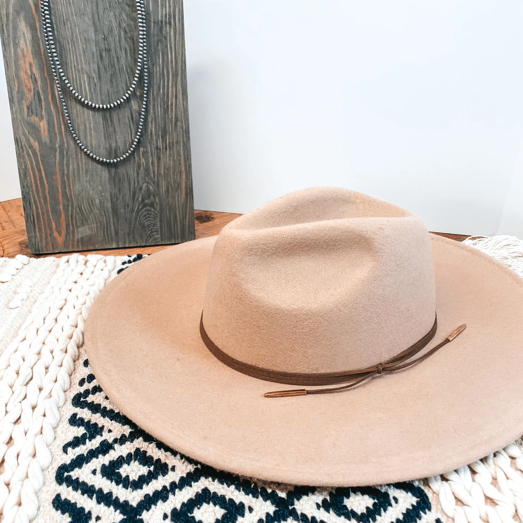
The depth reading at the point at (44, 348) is 605 millimetres.
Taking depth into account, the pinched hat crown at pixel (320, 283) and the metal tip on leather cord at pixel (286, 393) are 89 millimetres apart.
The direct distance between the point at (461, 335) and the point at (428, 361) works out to 47 millimetres.
